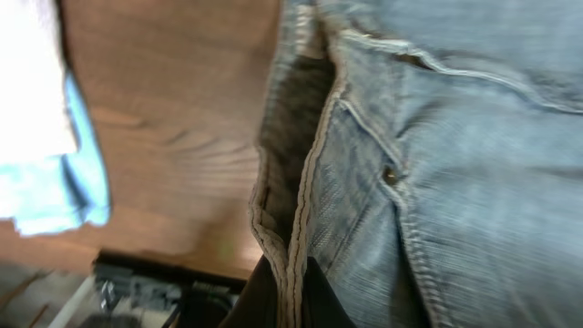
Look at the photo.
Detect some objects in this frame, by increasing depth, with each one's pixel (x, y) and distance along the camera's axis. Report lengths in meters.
white cloth: [35, 122], 0.264 m
light blue cloth: [56, 194], 0.304 m

